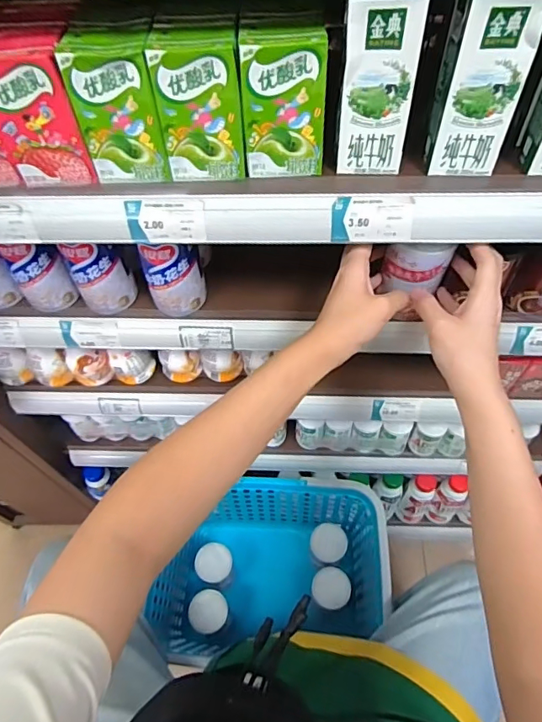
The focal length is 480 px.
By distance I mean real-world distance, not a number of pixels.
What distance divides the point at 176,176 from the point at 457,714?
658mm

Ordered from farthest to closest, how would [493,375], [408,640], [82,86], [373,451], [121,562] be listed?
1. [373,451]
2. [408,640]
3. [493,375]
4. [82,86]
5. [121,562]

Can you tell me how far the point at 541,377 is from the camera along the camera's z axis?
25.40 inches

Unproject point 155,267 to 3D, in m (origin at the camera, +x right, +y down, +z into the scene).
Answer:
(-0.123, -0.099, 0.509)

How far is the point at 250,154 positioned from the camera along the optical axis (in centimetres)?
41.2

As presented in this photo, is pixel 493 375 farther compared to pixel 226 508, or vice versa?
pixel 226 508

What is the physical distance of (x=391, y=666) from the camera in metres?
0.60

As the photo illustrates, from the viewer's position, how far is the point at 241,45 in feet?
1.13

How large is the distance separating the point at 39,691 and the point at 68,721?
0.87 inches

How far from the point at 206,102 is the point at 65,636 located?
1.249ft

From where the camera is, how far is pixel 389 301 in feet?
1.40

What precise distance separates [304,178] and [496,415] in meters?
0.26

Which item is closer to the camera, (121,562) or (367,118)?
(121,562)

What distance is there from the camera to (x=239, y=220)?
426 millimetres

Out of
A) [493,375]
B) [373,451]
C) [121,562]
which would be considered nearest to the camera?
[121,562]

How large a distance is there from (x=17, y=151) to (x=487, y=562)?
0.52m

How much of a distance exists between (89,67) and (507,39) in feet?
0.99

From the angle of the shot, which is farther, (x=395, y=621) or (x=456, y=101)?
(x=395, y=621)

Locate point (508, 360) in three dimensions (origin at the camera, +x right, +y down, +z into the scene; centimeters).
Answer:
(30.7, -0.1, 62.2)

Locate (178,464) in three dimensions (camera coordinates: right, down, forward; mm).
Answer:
(-71, 80, 368)

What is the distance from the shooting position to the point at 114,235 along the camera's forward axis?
1.449ft

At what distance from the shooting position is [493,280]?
42.0cm

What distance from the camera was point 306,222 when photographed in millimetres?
425
